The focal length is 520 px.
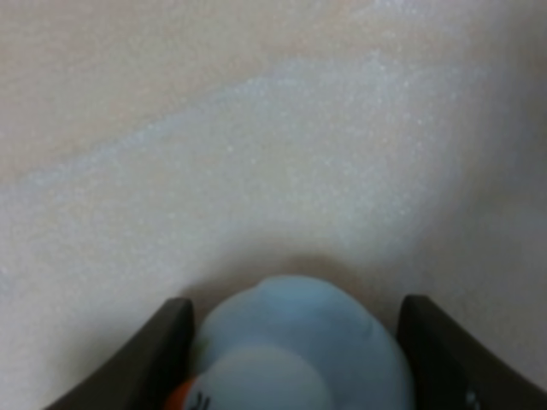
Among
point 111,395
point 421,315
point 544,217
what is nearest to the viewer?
point 111,395

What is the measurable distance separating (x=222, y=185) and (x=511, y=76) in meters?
0.078

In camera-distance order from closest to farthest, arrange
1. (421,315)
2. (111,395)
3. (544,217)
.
(111,395) < (421,315) < (544,217)

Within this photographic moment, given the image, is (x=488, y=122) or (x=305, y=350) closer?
(x=305, y=350)

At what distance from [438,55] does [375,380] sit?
8.0cm

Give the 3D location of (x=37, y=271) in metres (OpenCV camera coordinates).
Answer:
(-0.062, 0.018, 0.138)

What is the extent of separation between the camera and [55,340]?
13.7cm

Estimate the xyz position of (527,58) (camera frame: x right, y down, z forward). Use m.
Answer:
(0.063, -0.036, 0.131)

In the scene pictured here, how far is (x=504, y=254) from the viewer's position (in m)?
0.134

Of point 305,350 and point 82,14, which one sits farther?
point 82,14

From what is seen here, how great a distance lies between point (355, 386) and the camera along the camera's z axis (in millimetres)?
99

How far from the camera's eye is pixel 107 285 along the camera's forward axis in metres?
0.136

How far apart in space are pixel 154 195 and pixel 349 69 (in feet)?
0.196

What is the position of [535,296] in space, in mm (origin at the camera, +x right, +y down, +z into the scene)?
(67, 24, 134)

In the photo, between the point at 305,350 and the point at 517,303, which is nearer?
the point at 305,350

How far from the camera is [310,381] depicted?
0.303ft

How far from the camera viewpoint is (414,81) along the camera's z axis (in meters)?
0.132

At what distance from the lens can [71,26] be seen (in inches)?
5.27

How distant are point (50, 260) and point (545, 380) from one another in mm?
132

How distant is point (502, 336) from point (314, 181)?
0.205ft

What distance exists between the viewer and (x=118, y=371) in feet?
0.293

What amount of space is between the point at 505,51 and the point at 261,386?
0.100 metres

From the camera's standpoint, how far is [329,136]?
133 millimetres
